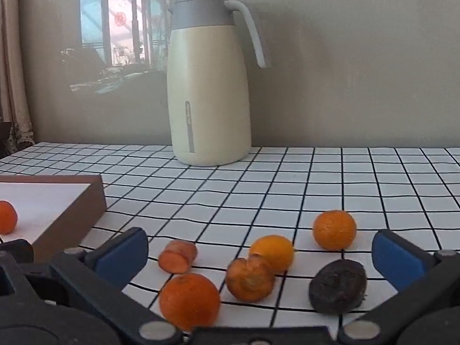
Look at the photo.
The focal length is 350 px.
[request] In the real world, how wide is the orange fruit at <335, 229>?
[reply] 3.9 centimeters
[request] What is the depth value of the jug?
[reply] 50.2 centimeters
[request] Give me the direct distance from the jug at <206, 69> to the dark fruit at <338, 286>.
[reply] 37.8 centimeters
